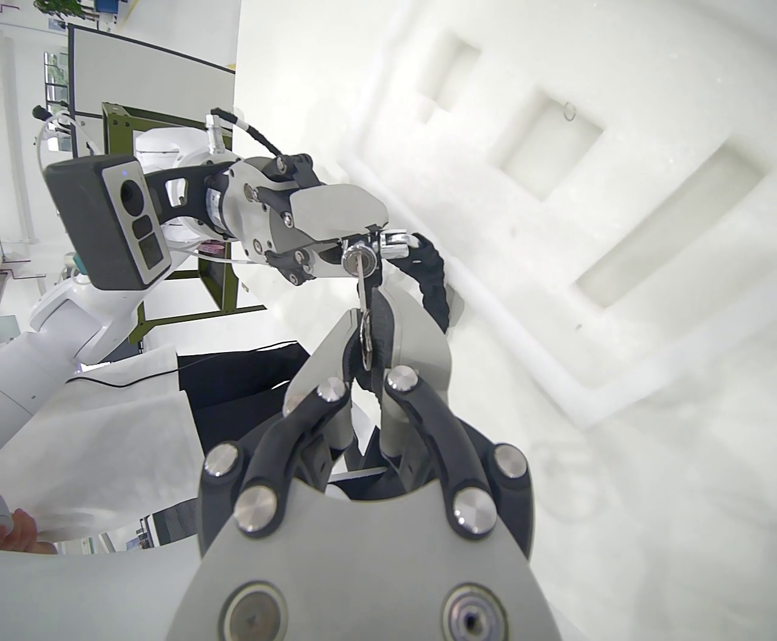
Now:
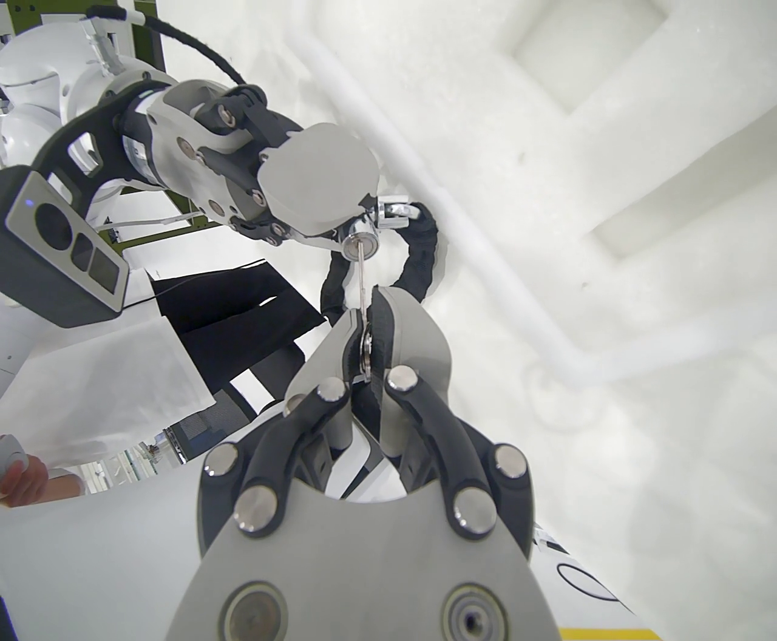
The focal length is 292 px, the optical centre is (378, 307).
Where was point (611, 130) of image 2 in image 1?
[575, 207]
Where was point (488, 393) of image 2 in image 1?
hidden
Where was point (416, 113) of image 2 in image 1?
[432, 206]
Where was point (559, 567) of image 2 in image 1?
out of view
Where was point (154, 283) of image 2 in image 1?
[180, 357]
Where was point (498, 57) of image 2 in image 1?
[489, 168]
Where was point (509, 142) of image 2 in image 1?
[502, 222]
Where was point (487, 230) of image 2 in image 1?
[492, 288]
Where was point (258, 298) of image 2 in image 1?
[272, 381]
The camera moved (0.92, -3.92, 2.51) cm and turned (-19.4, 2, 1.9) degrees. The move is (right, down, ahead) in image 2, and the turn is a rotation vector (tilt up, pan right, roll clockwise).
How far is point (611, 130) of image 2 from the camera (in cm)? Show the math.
Same point in image 1: (575, 207)
Lens distortion: too large to triangulate
Estimated depth ≈ 11.3 cm
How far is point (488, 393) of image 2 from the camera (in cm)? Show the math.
Same point in image 1: hidden, so can't triangulate
Estimated depth ≈ 26.9 cm
